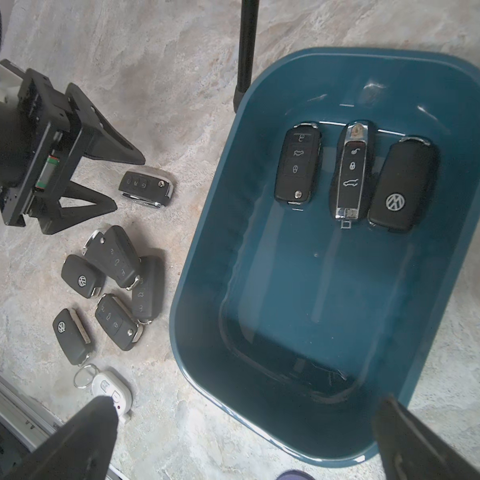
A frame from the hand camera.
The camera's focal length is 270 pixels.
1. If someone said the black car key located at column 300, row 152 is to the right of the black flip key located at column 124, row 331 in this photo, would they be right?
yes
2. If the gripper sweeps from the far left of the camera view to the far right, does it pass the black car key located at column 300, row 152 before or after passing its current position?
after
